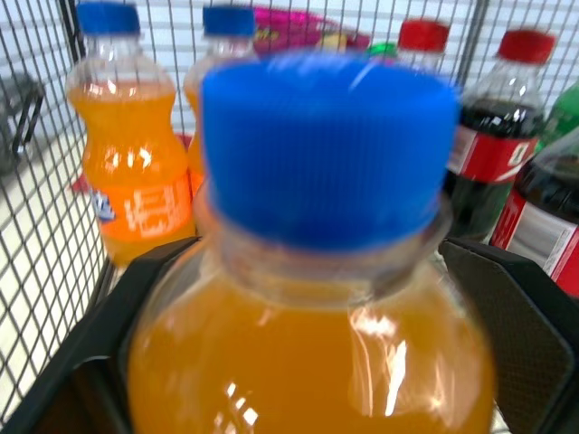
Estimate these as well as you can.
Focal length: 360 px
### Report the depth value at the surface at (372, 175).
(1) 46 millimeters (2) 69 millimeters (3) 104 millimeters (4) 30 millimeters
(2) 69 millimeters

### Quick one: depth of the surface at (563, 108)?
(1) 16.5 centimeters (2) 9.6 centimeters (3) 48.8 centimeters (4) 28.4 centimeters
(4) 28.4 centimeters

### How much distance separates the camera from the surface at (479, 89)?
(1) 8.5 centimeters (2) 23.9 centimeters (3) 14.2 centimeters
(2) 23.9 centimeters

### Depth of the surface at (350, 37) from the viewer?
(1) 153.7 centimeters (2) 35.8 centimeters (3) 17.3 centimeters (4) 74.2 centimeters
(2) 35.8 centimeters

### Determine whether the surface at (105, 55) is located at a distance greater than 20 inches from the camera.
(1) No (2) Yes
(1) No

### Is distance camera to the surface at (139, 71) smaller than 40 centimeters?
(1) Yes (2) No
(1) Yes

